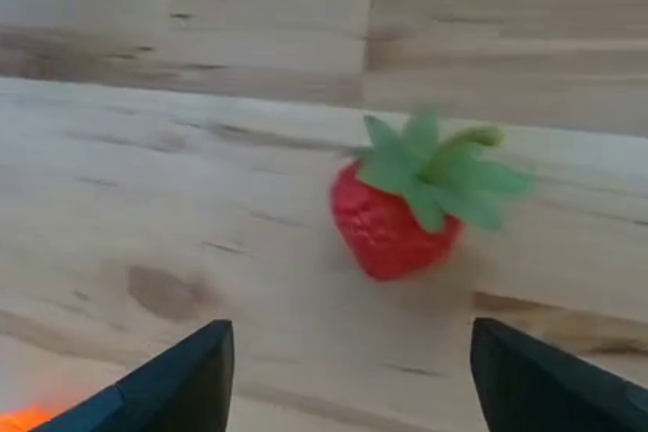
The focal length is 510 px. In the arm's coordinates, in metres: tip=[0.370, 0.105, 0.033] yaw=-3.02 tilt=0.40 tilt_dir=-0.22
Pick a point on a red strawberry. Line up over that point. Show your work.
Red strawberry: pixel (403, 219)
Spot straight below the gripper: (390, 294)
Error right in the picture ≈ 0.005 m
Error up in the picture ≈ 0.023 m
Picture right, in the arm's axes = (cos(yaw), sin(yaw)) = (cos(-3.02), sin(-3.02)) = (-0.993, -0.121)
Picture up, in the arm's axes = (-sin(yaw), cos(yaw)) = (0.121, -0.993)
Move = error right × picture right + error up × picture up = 0.005 × (-0.993, -0.121) + 0.023 × (0.121, -0.993) = (-0.002, -0.023) m
Target = tip + move = (0.370, 0.105) + (-0.002, -0.023) = (0.368, 0.082) m
Distance to move = √((-0.002)² + (-0.023)²) = 0.023 m
Lined up already (within 0.02 m)? 0.023 ≥ 0.02, so no
